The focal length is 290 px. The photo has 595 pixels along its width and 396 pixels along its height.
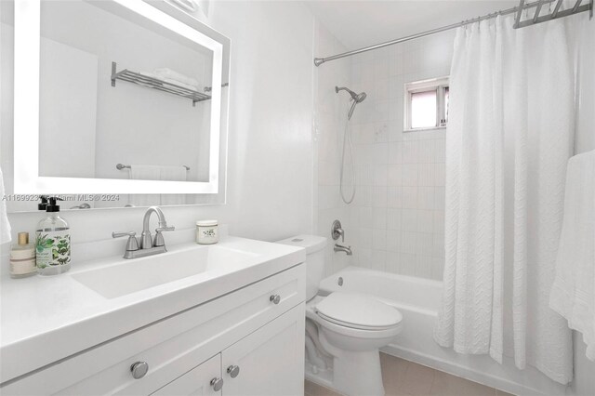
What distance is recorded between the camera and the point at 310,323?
5.59ft

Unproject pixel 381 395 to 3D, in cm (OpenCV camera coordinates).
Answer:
(45, 107, 155)

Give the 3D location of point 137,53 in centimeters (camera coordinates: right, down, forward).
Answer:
(-62, -56, 111)

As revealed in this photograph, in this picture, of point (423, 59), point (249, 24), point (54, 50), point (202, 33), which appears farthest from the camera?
point (423, 59)

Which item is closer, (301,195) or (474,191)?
(474,191)

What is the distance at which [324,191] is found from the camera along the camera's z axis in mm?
2326

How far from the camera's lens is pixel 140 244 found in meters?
1.07

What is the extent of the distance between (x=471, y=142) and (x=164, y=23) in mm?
1667

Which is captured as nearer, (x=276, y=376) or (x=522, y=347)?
(x=276, y=376)

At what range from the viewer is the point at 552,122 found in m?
1.48

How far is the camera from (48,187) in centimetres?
89

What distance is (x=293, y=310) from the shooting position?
1.12 metres

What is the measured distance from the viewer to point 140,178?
113 centimetres

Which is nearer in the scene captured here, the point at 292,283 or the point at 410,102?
the point at 292,283

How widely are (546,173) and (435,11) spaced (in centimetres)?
136

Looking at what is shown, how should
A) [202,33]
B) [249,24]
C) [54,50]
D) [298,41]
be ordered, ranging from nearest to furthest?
[54,50] < [202,33] < [249,24] < [298,41]

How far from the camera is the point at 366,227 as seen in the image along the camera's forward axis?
266 cm

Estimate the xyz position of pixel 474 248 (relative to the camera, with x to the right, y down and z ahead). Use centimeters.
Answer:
(100, 29, 162)

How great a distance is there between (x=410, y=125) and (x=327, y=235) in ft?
3.90

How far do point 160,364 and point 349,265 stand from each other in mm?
2210

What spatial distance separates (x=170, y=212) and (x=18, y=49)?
0.68 metres

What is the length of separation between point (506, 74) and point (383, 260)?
1.63 m

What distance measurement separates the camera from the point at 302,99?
204 cm
